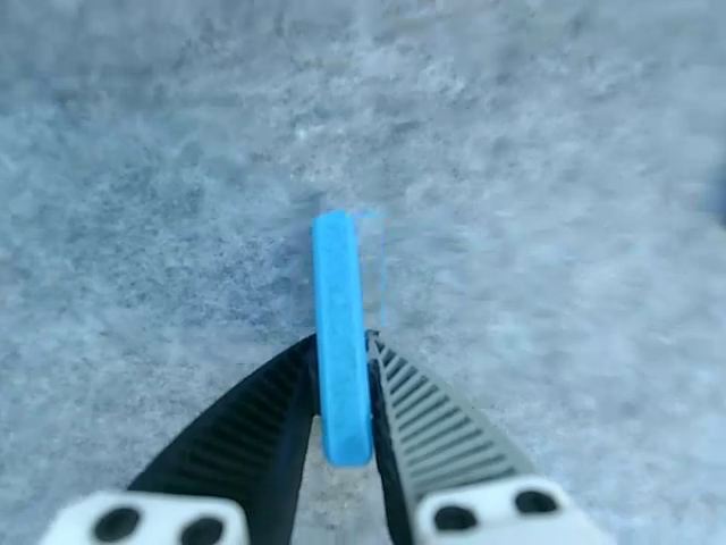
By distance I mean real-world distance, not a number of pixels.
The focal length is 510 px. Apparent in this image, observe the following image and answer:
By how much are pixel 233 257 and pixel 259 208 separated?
0.014m

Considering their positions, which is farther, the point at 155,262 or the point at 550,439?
the point at 550,439

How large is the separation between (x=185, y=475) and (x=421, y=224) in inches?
2.73

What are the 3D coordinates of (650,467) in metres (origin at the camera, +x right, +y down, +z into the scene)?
(0.085, 0.057, 0.152)

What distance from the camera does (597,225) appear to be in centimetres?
11.8

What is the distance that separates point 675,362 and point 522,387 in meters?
0.040

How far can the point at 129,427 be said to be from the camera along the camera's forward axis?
0.487 feet

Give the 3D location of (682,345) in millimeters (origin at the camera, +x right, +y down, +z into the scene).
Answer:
(82, 19, 132)

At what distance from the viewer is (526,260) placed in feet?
0.394

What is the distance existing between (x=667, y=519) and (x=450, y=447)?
0.118 metres

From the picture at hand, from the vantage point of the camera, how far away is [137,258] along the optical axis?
0.124m

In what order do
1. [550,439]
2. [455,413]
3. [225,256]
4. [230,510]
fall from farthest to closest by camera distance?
[550,439], [225,256], [455,413], [230,510]

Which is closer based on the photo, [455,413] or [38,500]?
[455,413]

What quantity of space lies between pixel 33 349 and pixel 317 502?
93 mm

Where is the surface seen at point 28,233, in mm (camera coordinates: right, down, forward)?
(-79, -9, 121)

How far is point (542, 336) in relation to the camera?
0.130 metres

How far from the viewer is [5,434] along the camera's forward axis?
0.495 feet

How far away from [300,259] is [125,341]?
0.173 feet

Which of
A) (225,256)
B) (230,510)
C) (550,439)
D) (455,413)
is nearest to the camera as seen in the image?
(230,510)

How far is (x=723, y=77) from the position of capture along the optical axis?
0.104m

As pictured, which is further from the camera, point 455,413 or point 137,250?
point 137,250

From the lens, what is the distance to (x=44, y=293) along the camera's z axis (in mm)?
128

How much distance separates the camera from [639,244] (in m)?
0.120
